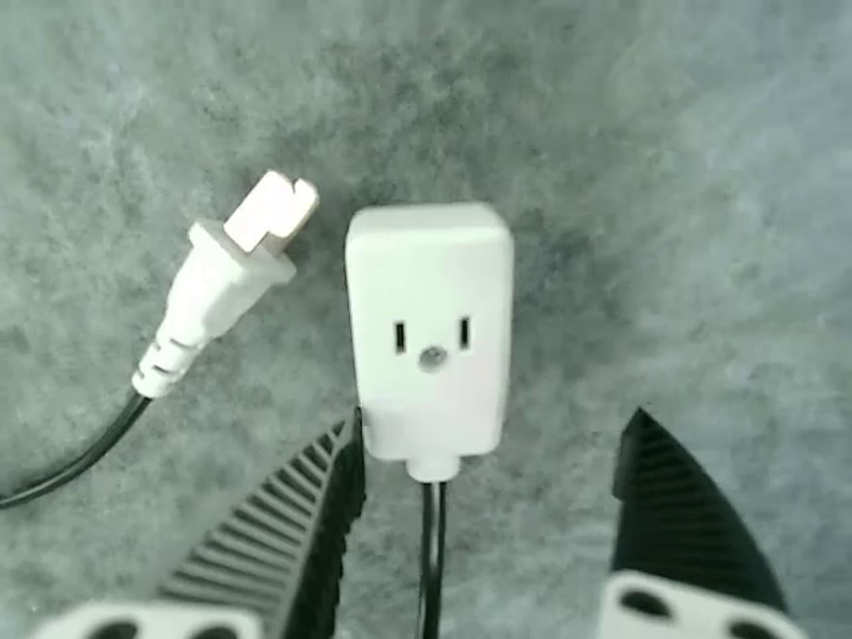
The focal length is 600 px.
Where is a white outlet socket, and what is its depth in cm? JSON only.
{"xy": [429, 326], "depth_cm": 10.5}
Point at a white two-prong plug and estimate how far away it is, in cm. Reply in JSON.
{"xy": [226, 286], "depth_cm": 11.5}
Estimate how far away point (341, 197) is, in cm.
12.7
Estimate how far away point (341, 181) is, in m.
0.127
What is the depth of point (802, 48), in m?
0.130
